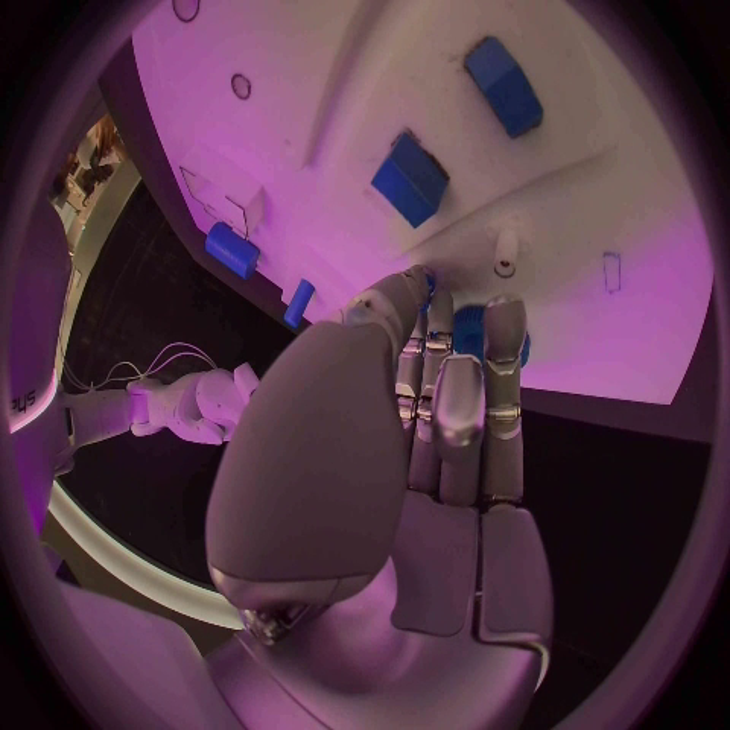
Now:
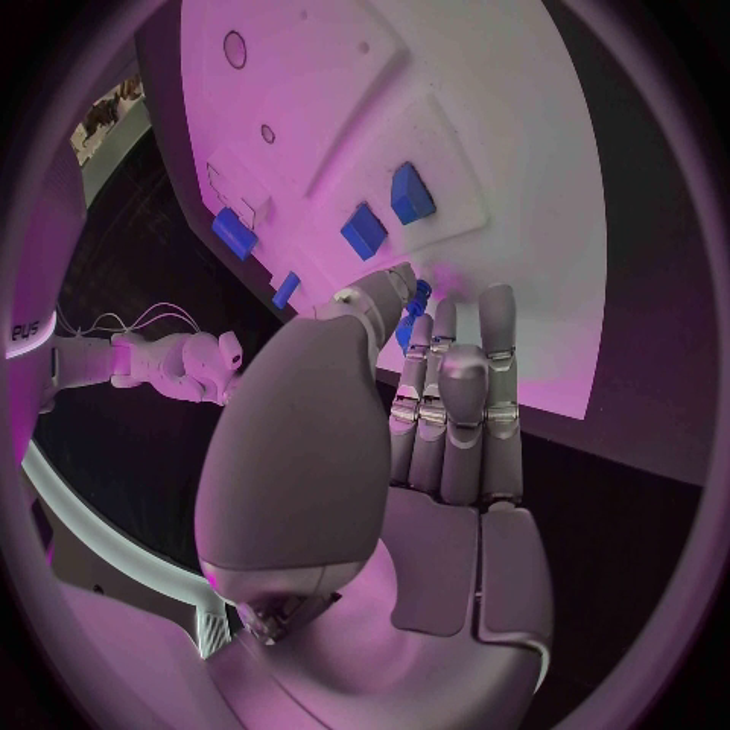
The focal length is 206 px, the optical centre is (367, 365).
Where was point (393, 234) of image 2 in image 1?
[458, 177]
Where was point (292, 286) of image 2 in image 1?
[306, 297]
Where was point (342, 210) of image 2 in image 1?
[368, 160]
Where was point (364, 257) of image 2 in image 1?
[414, 222]
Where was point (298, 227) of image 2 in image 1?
[304, 216]
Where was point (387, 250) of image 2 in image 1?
[448, 206]
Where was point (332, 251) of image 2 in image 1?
[354, 236]
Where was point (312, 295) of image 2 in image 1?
[330, 301]
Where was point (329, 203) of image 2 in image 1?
[343, 157]
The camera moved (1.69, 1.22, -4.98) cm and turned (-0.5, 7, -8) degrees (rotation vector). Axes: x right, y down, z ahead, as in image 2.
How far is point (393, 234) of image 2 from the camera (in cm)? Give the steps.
In image 1: (458, 177)
Lens distortion: too large to triangulate
Estimated depth ≈ 11.2 cm
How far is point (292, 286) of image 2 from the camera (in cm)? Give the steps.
In image 1: (306, 297)
Lens distortion: too large to triangulate
Estimated depth ≈ 22.5 cm
